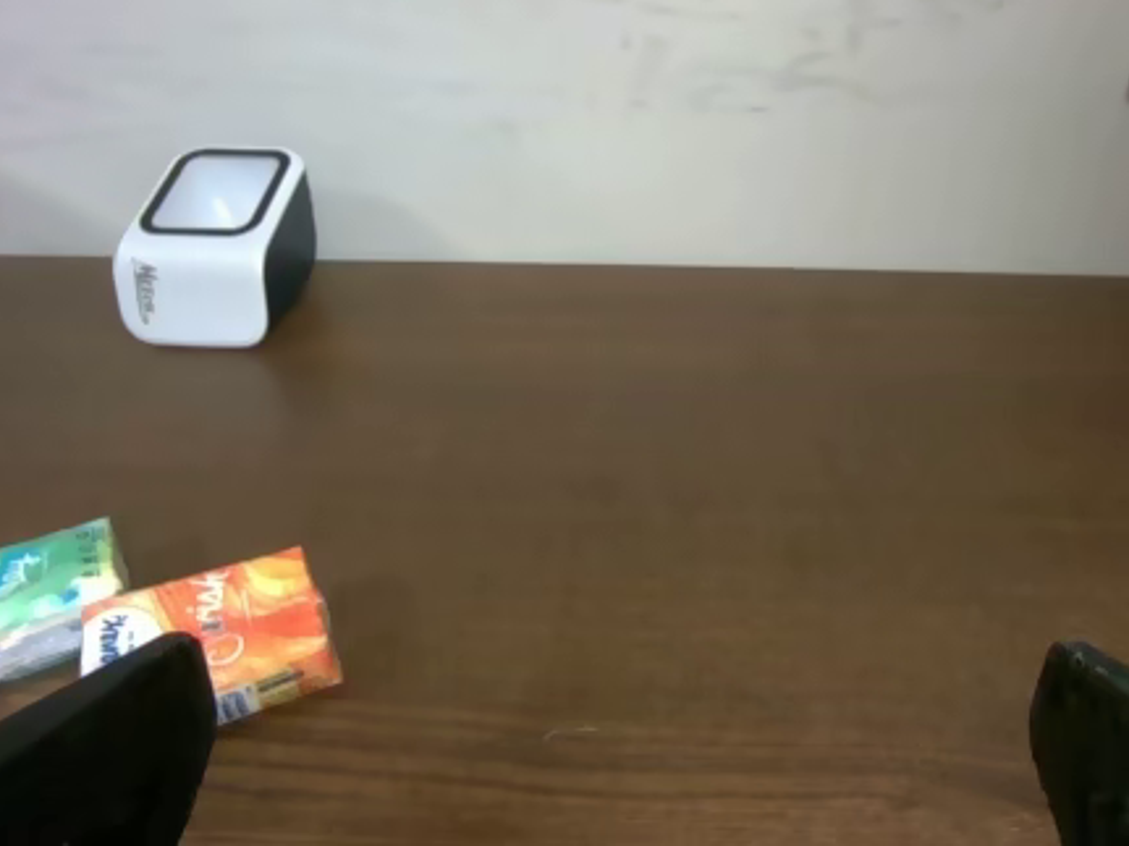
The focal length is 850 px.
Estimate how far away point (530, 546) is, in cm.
36.3
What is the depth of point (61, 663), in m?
0.302
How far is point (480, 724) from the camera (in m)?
0.285
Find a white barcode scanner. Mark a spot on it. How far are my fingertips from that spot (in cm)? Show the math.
Where the fingertips would meet: pixel (616, 683), depth ~ 9.5 cm
White barcode scanner: pixel (216, 255), depth ~ 48.5 cm
Forward = object depth - fingertip depth = 48.5 - 9.5 = 39.0 cm
Right of the fingertips ~ -23.0 cm
Down from the fingertips ~ -10.1 cm
Total distance = sqrt(forward**2 + right**2 + down**2) = sqrt(39.0**2 + (-23.0)**2 + (-10.1)**2) = 46.4 cm
